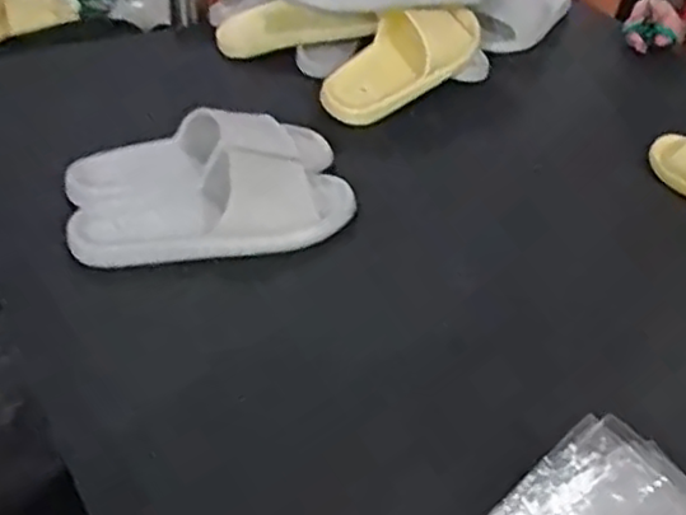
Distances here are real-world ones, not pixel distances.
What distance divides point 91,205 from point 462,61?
0.518m

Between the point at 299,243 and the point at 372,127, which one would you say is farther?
the point at 372,127

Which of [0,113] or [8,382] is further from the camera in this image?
[0,113]

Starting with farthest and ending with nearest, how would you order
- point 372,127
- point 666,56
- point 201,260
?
point 666,56, point 372,127, point 201,260

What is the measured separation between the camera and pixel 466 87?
1088 millimetres

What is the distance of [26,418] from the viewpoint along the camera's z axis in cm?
89.7

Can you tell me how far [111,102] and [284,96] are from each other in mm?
258

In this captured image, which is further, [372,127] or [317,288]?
[372,127]

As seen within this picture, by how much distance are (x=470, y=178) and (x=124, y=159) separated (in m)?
0.377

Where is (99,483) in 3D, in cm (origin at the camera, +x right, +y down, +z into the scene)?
(-24.9, 23.7, 85.6)

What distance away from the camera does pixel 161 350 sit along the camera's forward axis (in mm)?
835

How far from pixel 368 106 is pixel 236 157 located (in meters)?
0.250

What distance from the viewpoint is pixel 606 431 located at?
54.8 cm

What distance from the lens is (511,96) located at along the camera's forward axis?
106.1cm

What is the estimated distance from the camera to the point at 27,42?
4.096 ft

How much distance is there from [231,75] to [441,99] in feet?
1.033

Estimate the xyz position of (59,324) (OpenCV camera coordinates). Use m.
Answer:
(-0.282, 0.069, 0.839)

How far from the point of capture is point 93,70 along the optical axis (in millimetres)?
1160

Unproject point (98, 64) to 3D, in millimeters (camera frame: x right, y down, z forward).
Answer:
(-333, -268, 1157)

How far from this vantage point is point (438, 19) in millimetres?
1057

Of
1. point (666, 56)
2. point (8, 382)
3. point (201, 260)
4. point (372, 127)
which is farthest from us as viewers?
point (666, 56)

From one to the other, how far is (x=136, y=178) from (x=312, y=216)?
188mm

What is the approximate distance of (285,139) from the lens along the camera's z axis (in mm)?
881
